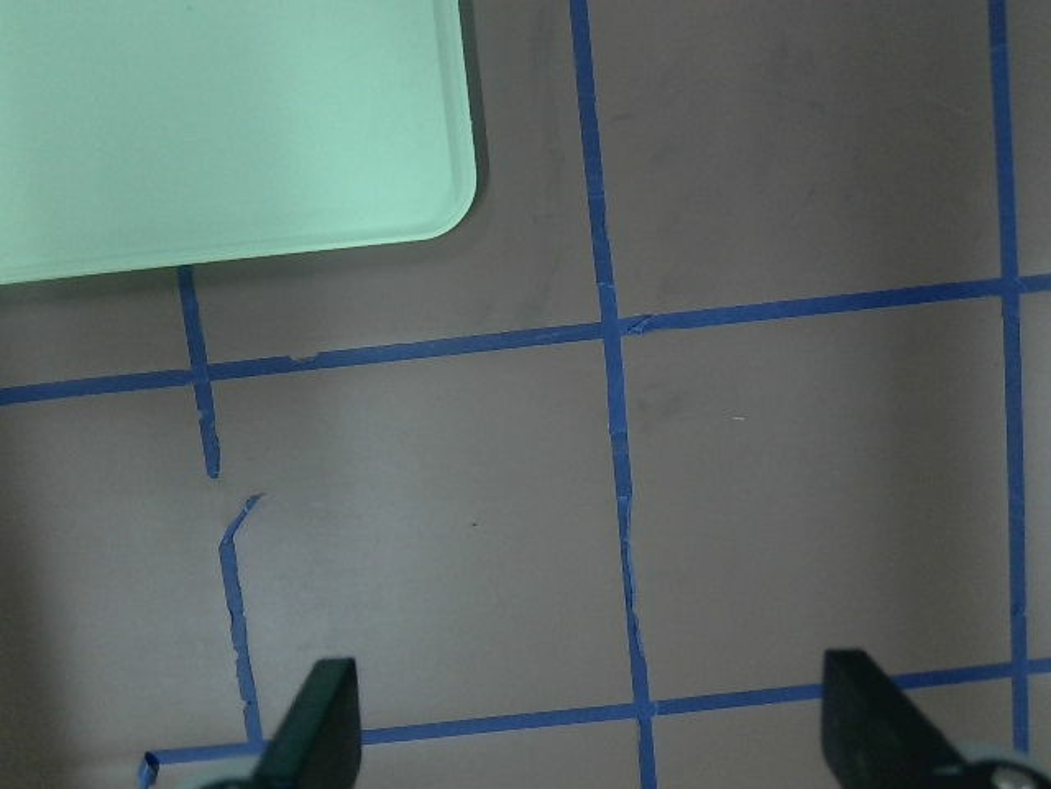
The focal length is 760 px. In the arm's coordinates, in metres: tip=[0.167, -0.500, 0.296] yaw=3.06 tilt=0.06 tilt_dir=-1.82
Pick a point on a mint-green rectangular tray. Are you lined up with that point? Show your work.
Mint-green rectangular tray: at (176, 130)
Where the gripper would land: (549, 468)
Offset right in the image ≈ -0.207 m
Offset up in the image ≈ 0.200 m
Image right, in the arm's axes = (cos(yaw), sin(yaw)) = (cos(3.06), sin(3.06)) = (-0.997, 0.082)
Image up, in the arm's axes = (-sin(yaw), cos(yaw)) = (-0.082, -0.997)
Move = offset right × image right + offset up × image up = -0.207 × (-0.997, 0.082) + 0.200 × (-0.082, -0.997) = (0.190, -0.216) m
Goal = tip + move = (0.167, -0.500) + (0.190, -0.216) = (0.357, -0.716) m
Length of the move = √(0.190² + (-0.216)²) = 0.288 m
Lined up (within 0.02 m)? 0.288 ≥ 0.02, so no
